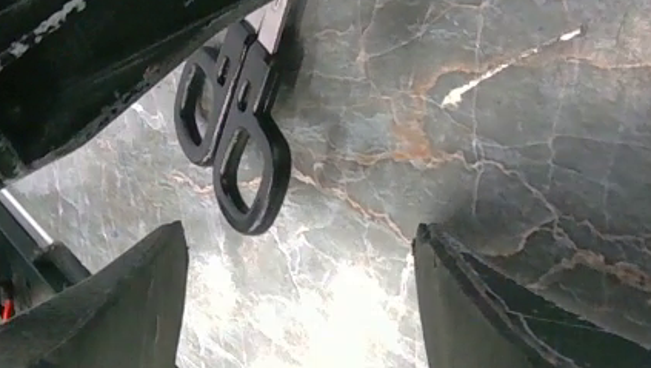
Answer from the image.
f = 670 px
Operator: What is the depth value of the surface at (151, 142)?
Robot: It's 0.235 meters away.
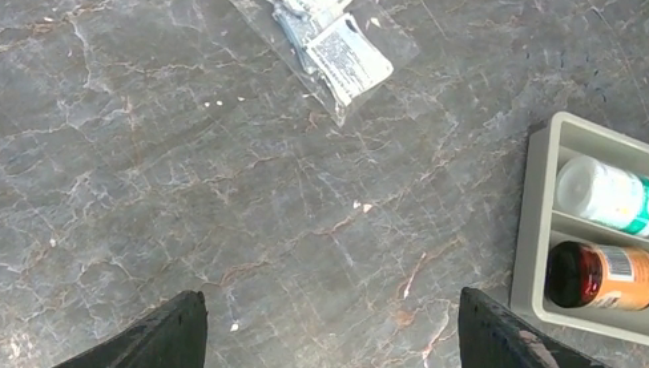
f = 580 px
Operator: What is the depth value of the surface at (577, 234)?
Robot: It's 0.400 meters away.
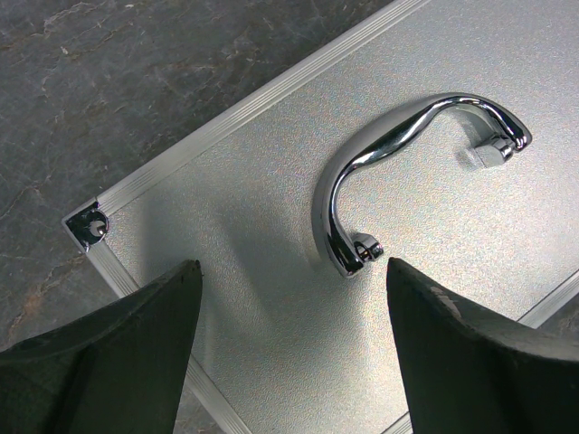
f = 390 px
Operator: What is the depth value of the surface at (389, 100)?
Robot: It's 0.162 meters away.
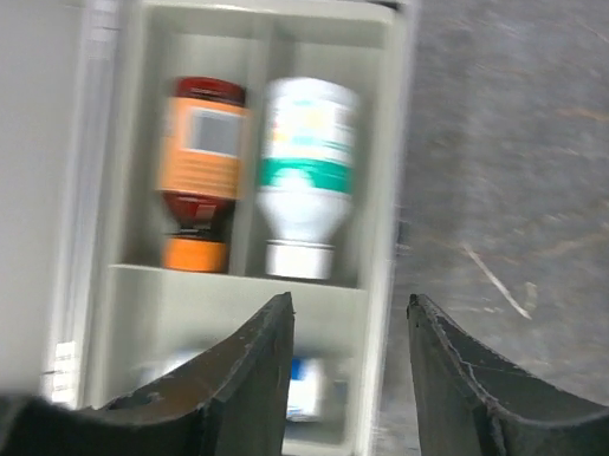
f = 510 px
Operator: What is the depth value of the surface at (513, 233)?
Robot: It's 0.355 meters away.
